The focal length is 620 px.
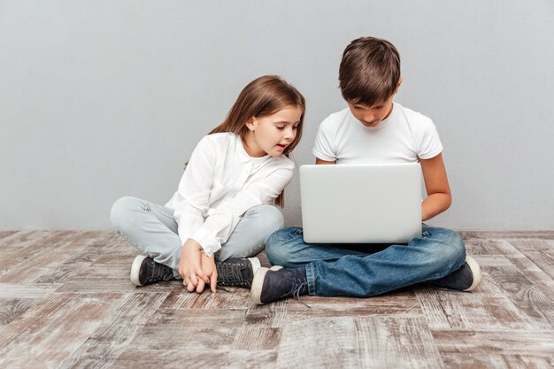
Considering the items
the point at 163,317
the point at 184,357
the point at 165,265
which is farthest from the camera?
the point at 165,265

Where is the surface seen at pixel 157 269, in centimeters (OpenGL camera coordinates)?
(-32, -23, -167)

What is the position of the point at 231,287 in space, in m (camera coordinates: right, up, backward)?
(-0.12, -0.27, -1.65)

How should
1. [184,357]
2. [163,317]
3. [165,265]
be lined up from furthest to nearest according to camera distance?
[165,265]
[163,317]
[184,357]

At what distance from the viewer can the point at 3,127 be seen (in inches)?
94.1

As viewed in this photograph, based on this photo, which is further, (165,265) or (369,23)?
(369,23)

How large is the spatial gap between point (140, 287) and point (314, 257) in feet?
1.53

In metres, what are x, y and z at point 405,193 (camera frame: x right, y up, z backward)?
(0.29, -0.02, -1.42)

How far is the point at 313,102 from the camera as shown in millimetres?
2240

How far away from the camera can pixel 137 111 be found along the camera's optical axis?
2.31 metres

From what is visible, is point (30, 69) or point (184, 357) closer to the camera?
point (184, 357)

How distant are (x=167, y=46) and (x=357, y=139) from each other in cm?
88

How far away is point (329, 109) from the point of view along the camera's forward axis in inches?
88.1

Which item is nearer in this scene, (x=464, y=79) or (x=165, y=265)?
(x=165, y=265)

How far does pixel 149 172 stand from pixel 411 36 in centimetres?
108

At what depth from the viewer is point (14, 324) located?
53.7 inches

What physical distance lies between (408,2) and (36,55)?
138cm

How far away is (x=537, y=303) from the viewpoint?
4.72 ft

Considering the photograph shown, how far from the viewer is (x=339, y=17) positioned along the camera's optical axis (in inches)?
86.3

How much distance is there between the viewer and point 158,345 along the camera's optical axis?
123cm

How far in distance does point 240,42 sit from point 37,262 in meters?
1.02

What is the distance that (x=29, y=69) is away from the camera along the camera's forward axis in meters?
2.35

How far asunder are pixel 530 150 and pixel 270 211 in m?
1.05
